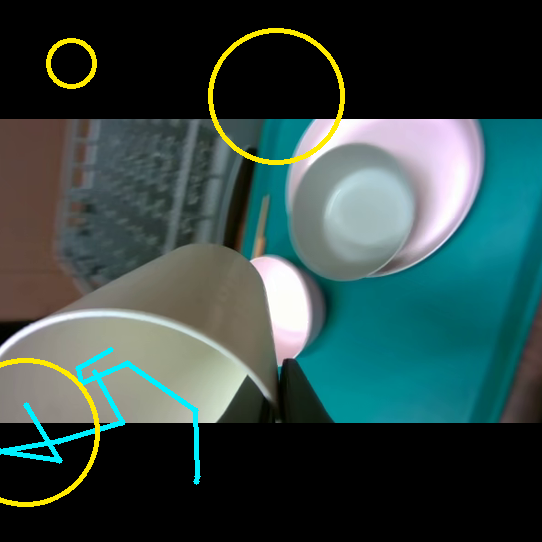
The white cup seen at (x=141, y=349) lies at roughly 120 mm from the camera.
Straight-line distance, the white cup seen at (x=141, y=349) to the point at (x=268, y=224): 287 mm.
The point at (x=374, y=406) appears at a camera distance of 297 mm.
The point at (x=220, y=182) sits 376 mm from the camera.
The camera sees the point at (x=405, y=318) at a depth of 276 mm.
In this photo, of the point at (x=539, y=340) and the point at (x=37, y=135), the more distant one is the point at (x=37, y=135).
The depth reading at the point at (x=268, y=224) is 388 mm.
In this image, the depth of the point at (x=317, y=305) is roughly 314 mm.
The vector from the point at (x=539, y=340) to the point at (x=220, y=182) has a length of 347 mm.
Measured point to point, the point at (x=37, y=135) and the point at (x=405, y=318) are 824 mm apart.
